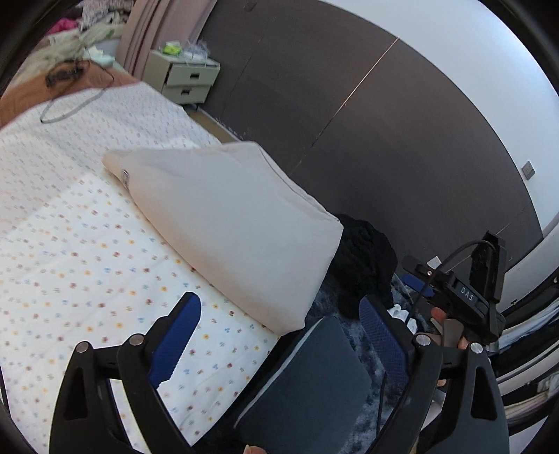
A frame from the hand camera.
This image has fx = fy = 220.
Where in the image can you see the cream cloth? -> (x=224, y=224)
